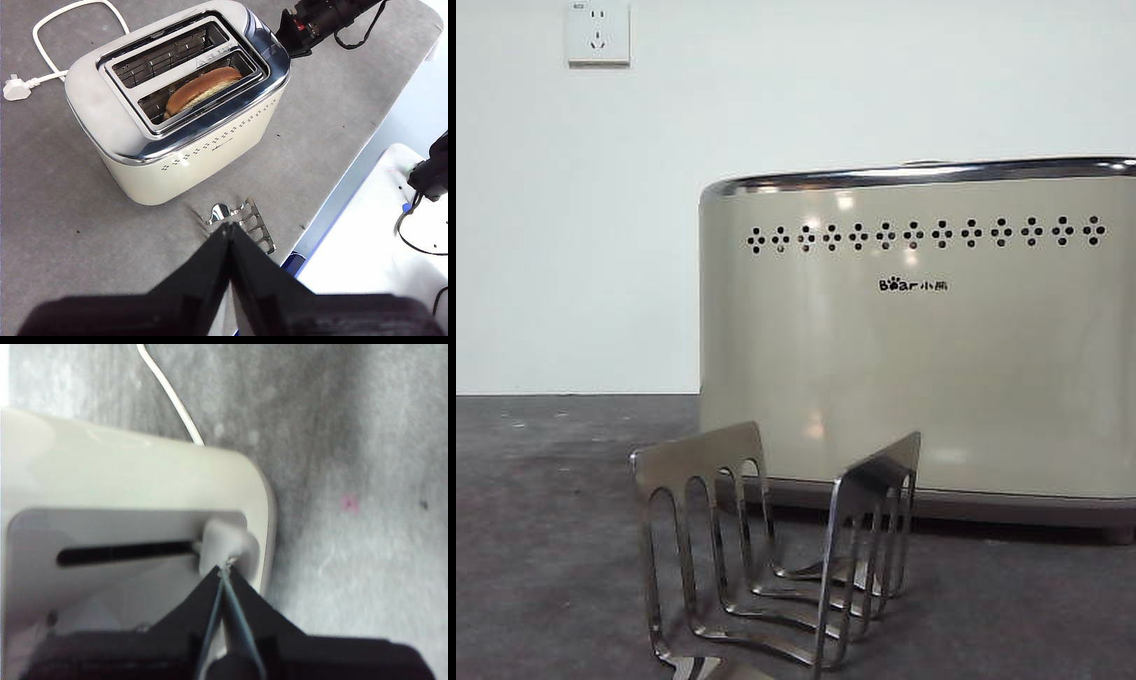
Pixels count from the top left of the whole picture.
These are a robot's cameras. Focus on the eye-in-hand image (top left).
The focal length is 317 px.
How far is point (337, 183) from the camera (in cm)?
53.3
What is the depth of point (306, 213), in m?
0.51
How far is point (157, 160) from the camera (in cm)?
32.0
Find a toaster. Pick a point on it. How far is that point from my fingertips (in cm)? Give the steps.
Where the fingertips would meet: at (228, 232), depth ≈ 13.3 cm
Toaster: at (176, 150), depth ≈ 32.6 cm
Forward = object depth - fingertip depth = 32.6 - 13.3 = 19.3 cm
Right of the fingertips ≈ -5.5 cm
Down from the fingertips ≈ -4.5 cm
Straight-line distance = √(forward² + right² + down²) = √(19.3² + (-5.5)² + (-4.5)²) = 20.6 cm
